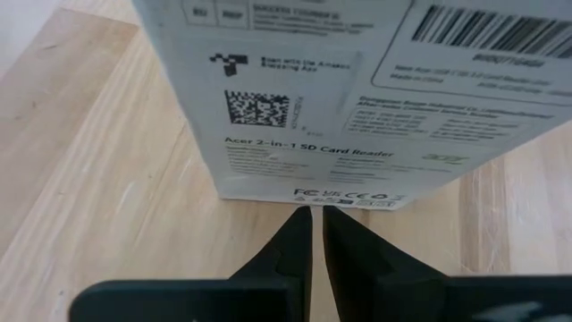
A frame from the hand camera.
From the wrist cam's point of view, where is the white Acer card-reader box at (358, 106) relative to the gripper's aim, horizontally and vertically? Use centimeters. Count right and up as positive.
(0.5, 4.6)

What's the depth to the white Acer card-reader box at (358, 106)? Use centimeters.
6.1

